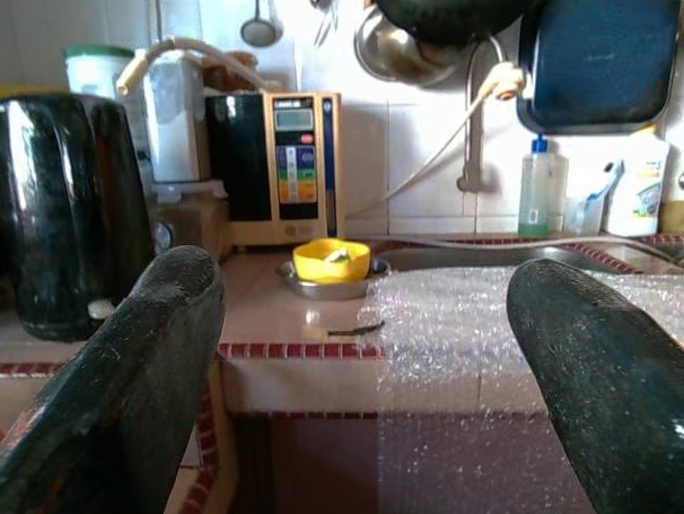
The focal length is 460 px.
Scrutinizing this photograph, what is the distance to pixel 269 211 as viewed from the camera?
2.751ft

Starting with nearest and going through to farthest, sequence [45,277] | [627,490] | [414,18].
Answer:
[627,490], [45,277], [414,18]

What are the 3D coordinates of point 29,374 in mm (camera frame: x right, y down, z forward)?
(-315, 118, 453)

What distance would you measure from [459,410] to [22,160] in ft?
1.69

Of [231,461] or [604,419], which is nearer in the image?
[604,419]

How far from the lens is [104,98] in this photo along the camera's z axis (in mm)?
482

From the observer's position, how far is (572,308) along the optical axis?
80 millimetres

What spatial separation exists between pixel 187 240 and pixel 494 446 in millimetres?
541

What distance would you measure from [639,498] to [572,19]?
993 millimetres

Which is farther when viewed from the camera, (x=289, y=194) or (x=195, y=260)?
(x=289, y=194)

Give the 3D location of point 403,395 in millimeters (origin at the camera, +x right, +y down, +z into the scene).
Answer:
(64, 145, 474)

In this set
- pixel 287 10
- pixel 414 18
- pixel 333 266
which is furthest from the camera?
pixel 287 10

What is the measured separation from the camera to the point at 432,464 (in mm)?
517

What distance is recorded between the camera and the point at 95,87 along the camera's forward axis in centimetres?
71.0

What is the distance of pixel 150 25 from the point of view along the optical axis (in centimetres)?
95.4

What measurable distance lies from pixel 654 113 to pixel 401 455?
0.80 m

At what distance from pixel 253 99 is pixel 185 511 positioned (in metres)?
0.63

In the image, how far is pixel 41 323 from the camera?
49.1 centimetres

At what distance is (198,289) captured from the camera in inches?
3.29

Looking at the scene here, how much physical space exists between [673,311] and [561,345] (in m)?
0.52

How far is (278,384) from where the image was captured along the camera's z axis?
0.49 m

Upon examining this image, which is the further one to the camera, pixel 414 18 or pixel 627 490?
pixel 414 18

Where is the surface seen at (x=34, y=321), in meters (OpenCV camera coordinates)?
(-0.338, 0.071, 0.494)
